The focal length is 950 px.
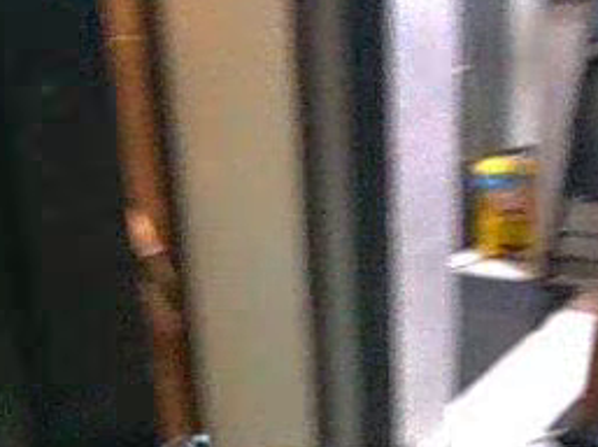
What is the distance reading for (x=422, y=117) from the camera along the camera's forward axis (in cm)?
133.8

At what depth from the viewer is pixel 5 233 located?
21.28 inches

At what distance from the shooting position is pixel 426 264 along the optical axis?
1.387 m

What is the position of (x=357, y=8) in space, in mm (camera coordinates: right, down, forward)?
(72, -264, 1218)

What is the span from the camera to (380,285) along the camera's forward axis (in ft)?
4.222

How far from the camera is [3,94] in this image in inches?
21.09

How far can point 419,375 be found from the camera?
4.571 feet

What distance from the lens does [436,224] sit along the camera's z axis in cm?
139.9

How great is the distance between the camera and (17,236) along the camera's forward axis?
547mm

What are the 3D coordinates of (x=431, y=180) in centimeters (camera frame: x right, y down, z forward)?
(18.9, -5.9, 137.2)

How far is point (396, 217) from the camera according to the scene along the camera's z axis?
129.5 cm
